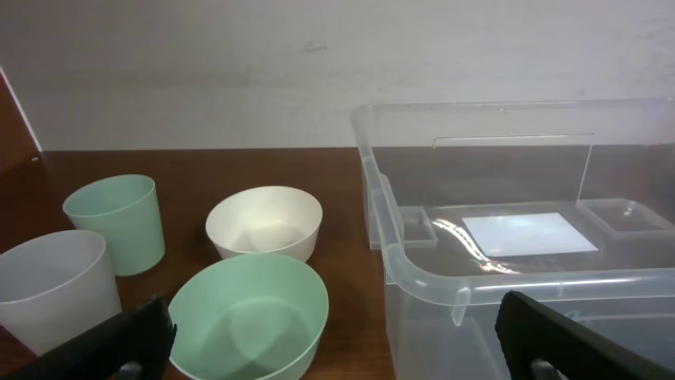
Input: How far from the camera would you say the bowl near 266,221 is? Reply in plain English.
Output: The bowl near 266,221 has a depth from the camera of 40.4 cm.
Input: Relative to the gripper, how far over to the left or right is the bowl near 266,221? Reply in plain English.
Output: To line the gripper up with the bowl near 266,221, it needs to move 8.6 cm left.
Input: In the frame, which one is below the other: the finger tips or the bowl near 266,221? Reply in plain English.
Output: The finger tips appear below the bowl near 266,221 in the frame.
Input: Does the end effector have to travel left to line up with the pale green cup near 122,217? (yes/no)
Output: yes
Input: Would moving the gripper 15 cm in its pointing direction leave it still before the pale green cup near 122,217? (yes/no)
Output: yes
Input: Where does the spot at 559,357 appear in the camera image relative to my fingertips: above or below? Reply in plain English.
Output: The spot at 559,357 appears below the fingertips in the camera image.
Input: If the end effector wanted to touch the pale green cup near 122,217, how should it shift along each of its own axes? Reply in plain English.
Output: In the gripper frame, the offset from the fingertips to the pale green cup near 122,217 is 19.5 cm left, 8.5 cm down and 19.4 cm forward.
